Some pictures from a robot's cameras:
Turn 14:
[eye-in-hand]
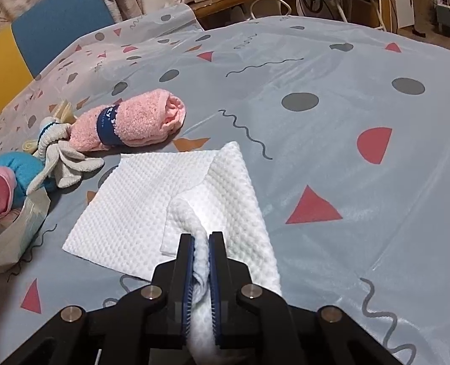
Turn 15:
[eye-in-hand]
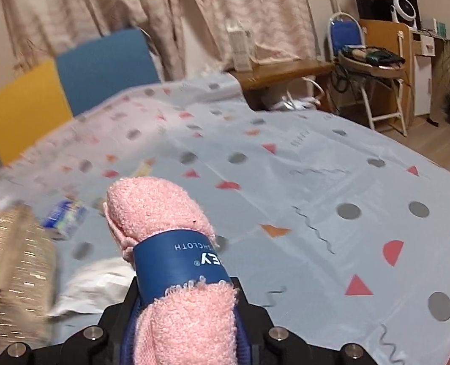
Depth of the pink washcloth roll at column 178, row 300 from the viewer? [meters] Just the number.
0.082

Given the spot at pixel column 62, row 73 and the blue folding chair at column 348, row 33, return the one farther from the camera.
blue folding chair at column 348, row 33

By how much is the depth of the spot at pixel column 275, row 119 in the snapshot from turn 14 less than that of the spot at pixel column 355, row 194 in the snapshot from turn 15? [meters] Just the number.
0.124

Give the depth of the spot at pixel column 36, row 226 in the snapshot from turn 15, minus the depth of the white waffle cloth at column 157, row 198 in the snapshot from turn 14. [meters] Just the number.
0.103

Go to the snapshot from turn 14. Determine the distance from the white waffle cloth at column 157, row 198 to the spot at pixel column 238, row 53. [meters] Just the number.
0.256

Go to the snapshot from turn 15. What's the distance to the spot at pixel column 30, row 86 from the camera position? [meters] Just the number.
0.797

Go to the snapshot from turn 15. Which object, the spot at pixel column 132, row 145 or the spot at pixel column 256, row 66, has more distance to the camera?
spot at pixel column 256, row 66

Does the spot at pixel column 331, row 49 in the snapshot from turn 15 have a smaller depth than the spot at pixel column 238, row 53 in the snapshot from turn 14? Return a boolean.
False

